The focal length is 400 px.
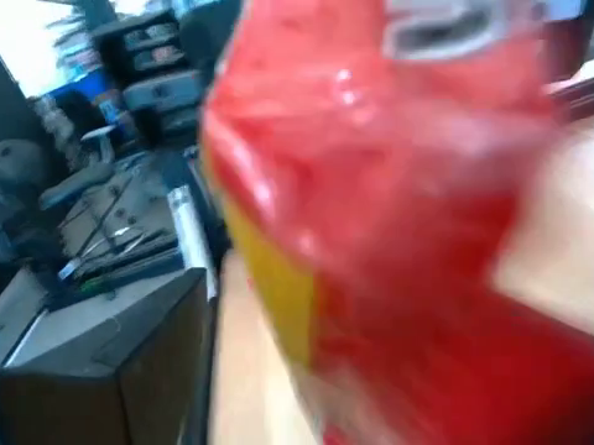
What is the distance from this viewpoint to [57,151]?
300.3 centimetres

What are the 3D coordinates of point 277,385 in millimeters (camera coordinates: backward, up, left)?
(-327, -133, 16)

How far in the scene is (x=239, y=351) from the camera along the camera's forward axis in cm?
37.6

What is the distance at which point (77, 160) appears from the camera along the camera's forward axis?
10.465 ft

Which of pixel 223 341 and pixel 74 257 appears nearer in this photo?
pixel 223 341

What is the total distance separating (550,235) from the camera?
37.5 cm

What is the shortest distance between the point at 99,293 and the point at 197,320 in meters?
0.549

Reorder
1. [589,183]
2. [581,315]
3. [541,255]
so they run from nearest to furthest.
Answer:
1. [581,315]
2. [541,255]
3. [589,183]

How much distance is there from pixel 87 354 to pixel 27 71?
11.866 feet

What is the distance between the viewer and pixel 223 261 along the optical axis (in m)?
0.536

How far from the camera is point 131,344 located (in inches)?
2.50

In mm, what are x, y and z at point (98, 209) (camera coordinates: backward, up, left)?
(-3431, 115, 1752)

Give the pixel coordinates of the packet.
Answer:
(397, 211)

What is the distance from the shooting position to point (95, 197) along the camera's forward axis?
12.067ft

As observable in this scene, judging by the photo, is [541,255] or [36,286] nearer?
[541,255]

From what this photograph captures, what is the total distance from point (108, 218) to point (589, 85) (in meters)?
3.278

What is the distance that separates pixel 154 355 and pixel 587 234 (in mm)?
405

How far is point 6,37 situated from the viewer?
9.010 feet
